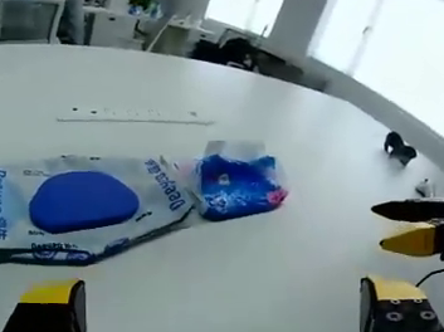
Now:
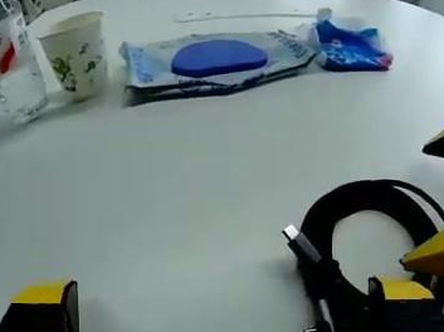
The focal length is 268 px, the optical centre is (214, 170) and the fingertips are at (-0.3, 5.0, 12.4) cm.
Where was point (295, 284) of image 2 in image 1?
out of view
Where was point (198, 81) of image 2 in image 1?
[53, 243]
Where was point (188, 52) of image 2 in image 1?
[51, 190]
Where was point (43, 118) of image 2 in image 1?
out of view
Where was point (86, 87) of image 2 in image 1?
out of view
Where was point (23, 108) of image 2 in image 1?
out of view
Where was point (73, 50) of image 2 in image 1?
out of view
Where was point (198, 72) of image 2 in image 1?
[56, 227]
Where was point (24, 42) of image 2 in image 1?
out of view
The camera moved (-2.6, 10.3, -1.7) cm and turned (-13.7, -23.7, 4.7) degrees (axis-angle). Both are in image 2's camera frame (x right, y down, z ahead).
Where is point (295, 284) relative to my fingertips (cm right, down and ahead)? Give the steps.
In image 1: out of view, so can't triangulate
Estimated depth ≈ 12.9 cm
Right of the camera ≈ 4.3 cm
Down from the camera ≈ 6.1 cm
Offset = (right, down, depth) − fingertips = (4.3, 6.1, 12.9) − (-0.3, 5.0, 12.4) = (4.6, 1.1, 0.5) cm
If I closed now, would that point be between the fingertips? maybe
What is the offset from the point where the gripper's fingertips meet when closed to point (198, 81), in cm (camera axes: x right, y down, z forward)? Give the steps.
In image 1: (53, 243)
Lens distortion: too large to triangulate
Estimated depth ≈ 24.6 cm
Right of the camera ≈ -1.6 cm
Down from the camera ≈ -8.6 cm
Offset = (right, down, depth) − fingertips = (-1.6, -8.6, 24.6) − (-0.3, 5.0, 12.4) = (-1.3, -13.6, 12.2) cm
If I closed now, would that point be between the fingertips? no
